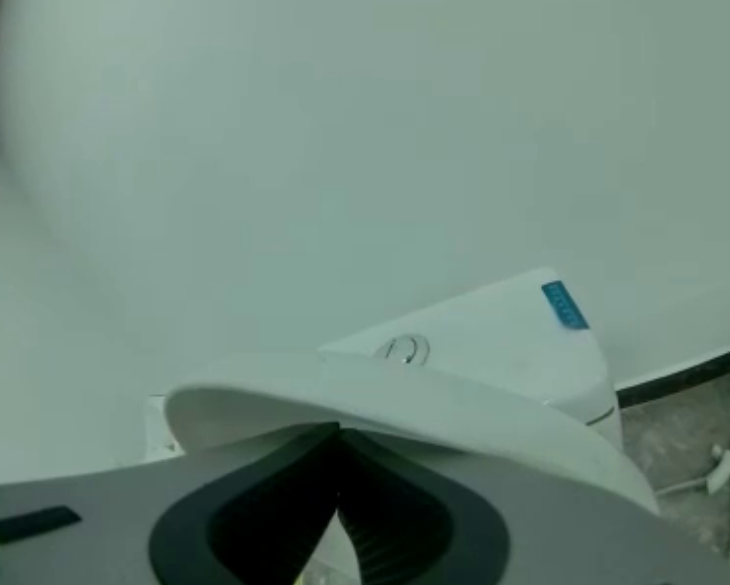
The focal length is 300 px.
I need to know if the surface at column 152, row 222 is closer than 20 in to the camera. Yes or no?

No

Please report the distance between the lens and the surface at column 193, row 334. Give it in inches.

~36.7 in

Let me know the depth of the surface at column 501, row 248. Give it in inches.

~20.2 in

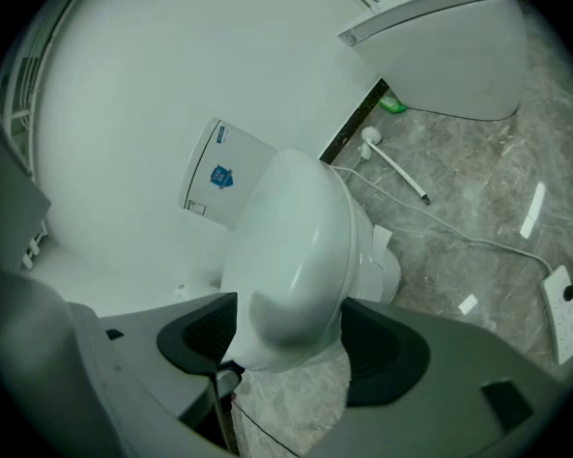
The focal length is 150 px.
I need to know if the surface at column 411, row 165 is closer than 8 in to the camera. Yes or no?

No

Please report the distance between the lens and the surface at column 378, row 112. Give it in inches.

~26.8 in

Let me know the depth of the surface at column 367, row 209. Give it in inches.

~23.5 in

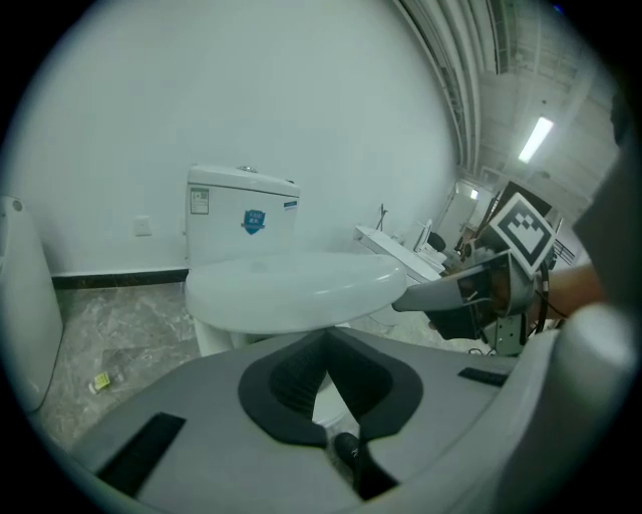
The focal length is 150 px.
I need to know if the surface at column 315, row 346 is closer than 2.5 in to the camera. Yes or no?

No

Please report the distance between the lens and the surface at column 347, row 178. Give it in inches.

~41.4 in

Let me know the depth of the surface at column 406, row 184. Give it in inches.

~62.9 in

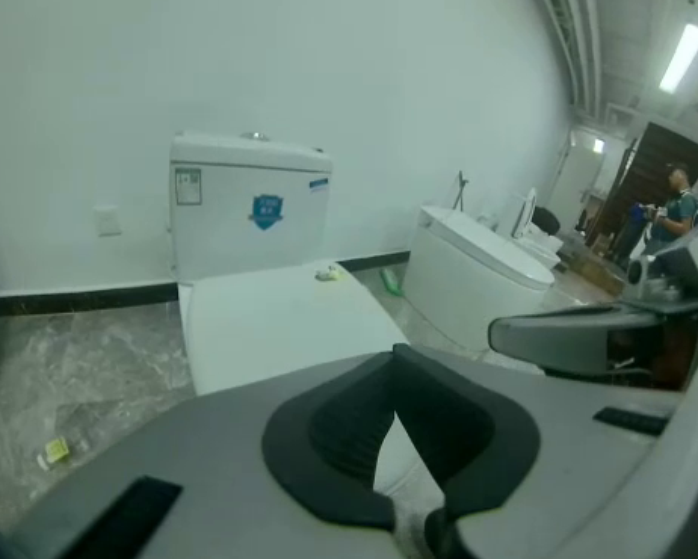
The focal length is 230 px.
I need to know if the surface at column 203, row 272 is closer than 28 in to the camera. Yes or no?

Yes

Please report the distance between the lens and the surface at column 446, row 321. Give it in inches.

~39.8 in

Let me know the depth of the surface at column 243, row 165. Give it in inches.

~14.3 in

